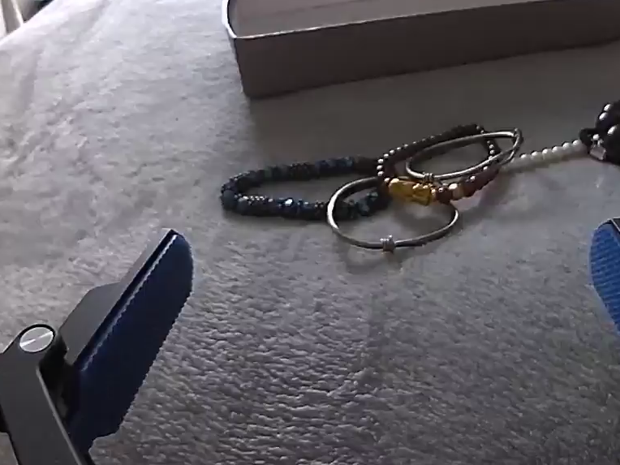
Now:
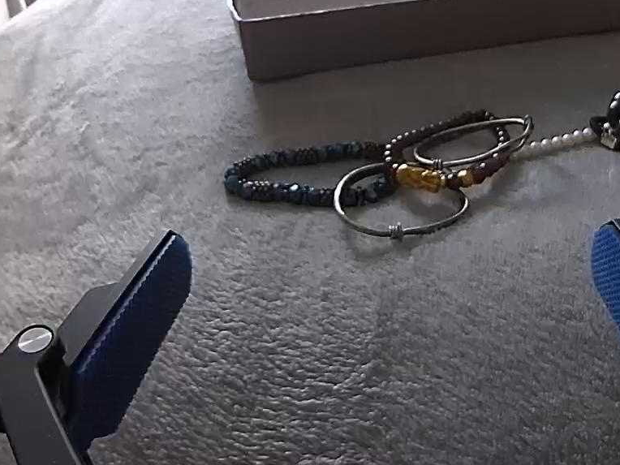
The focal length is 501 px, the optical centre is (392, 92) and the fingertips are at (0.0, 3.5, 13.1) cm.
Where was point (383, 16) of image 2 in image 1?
[376, 32]
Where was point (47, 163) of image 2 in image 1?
[46, 178]
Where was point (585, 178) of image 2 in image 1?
[573, 189]
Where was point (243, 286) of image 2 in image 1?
[239, 298]
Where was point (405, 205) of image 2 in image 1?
[397, 218]
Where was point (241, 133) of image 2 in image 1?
[236, 148]
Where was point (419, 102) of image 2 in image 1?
[411, 117]
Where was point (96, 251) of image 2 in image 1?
[95, 265]
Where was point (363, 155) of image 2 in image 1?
[355, 169]
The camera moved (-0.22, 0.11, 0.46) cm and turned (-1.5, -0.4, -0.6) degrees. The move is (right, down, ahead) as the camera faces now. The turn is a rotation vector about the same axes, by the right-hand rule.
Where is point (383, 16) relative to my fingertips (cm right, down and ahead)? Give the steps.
Same point in image 1: (376, 32)
Lens distortion: small
With the camera's turn undone = (376, 32) rotated by (1.5, 0.4, 0.6) degrees = (380, 19)
Shift in x = 380 − 383 = -3 px, too small to triangulate
Depth by eye ≈ 28.5 cm
Right of the camera = (x − centre x) × depth / focal length = (383 − 392) × 28.5 / 501 = -0.5 cm
Down from the camera = (y − centre y) × depth / focal length = (16 − 92) × 28.5 / 501 = -4.3 cm
Offset = (right, down, depth) − fingertips = (-0.5, -4.3, 28.5) − (0.0, 3.5, 13.1) = (-0.5, -7.8, 15.4) cm
Between the fingers? no
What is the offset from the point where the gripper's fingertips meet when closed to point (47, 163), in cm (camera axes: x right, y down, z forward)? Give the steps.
Same point in image 1: (46, 178)
Lens distortion: too large to triangulate
Depth by eye ≈ 20.9 cm
Right of the camera ≈ -17.6 cm
Down from the camera ≈ 3.6 cm
Offset = (right, down, depth) − fingertips = (-17.6, 3.6, 20.9) − (0.0, 3.5, 13.1) = (-17.6, 0.1, 7.8) cm
Between the fingers? no
